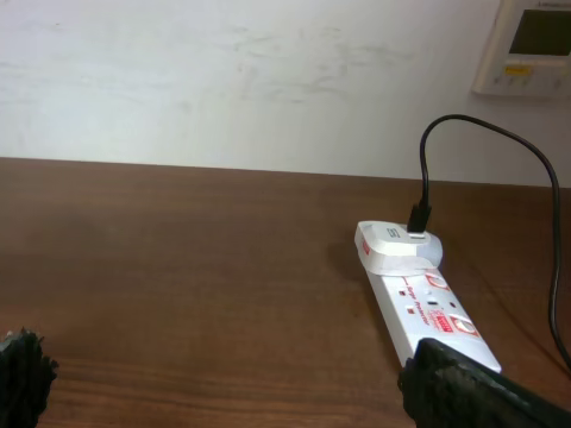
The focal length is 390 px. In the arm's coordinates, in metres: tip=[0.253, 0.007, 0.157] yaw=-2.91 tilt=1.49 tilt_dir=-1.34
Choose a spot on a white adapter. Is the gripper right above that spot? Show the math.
White adapter: pixel (425, 314)
Spot straight below the gripper: below the picture
Error right in the picture ≈ 0.161 m
Error up in the picture ≈ 0.169 m
Picture right, in the arm's axes = (cos(yaw), sin(yaw)) = (cos(-2.91), sin(-2.91)) = (-0.973, -0.230)
Picture up, in the arm's axes = (-sin(yaw), cos(yaw)) = (0.230, -0.973)
Move = error right * picture right + error up * picture up = 0.161 * (-0.973, -0.230) + 0.169 * (0.230, -0.973) = (-0.118, -0.201) m
Goal = tip + move = (0.253, 0.007) + (-0.118, -0.201) = (0.135, -0.194) m
Distance to move = sqrt((-0.118)^2 + (-0.201)^2) = 0.233 m
Lined up (within 0.02 m)? 0.233 >= 0.02, so no
